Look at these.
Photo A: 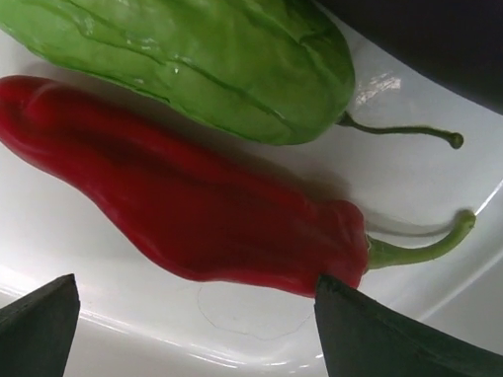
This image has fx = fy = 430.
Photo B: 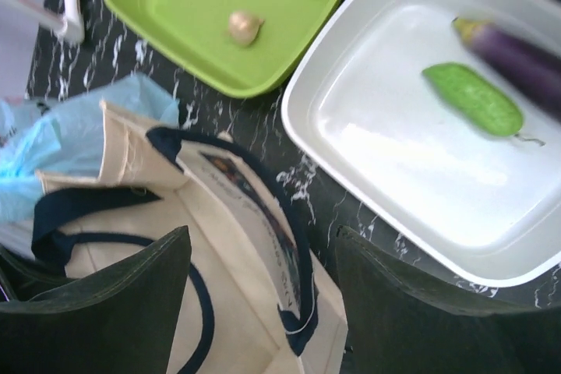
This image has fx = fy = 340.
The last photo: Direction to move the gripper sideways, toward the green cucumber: right.
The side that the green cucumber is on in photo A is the left.
